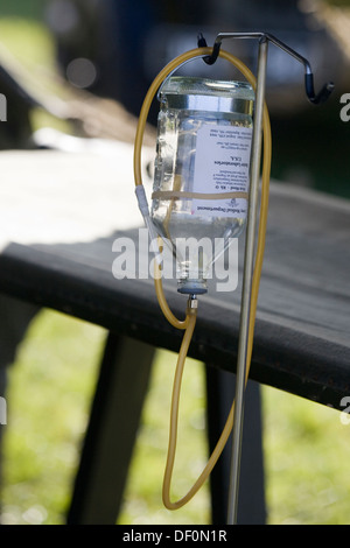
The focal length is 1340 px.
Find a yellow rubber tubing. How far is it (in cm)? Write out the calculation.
Location: (190, 314)
Edges: (180, 506), (211, 51)
Size in pixels = √((211 - 180)² + (506 - 51)²) = 456 px
Actual size ≈ 47.5 cm
Distance from the camera = focal length × actual size / size in pixels = 1340 × 47.5 / 456 = 139.6 cm
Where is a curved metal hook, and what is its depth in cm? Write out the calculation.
Location: (281, 46)
Edges: (200, 33), (333, 88)
Size in pixels = √((333 - 200)² + (88 - 33)²) = 144 px
Actual size ≈ 13.7 cm
Distance from the camera = focal length × actual size / size in pixels = 1340 × 13.7 / 144 = 127.5 cm
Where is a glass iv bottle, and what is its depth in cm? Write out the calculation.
Location: (202, 171)
Edges: (193, 293), (207, 78)
Size in pixels = √((207 - 193)² + (293 - 78)²) = 215 px
Actual size ≈ 22.4 cm
Distance from the camera = focal length × actual size / size in pixels = 1340 × 22.4 / 215 = 139.6 cm
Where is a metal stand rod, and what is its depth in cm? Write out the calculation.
Location: (249, 282)
Edges: (231, 524), (263, 37)
Size in pixels = √((263 - 231)² + (524 - 37)²) = 488 px
Actual size ≈ 46.4 cm
Distance from the camera = focal length × actual size / size in pixels = 1340 × 46.4 / 488 = 127.4 cm
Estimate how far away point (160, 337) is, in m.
1.515
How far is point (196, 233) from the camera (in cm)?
146.4
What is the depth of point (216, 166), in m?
1.331
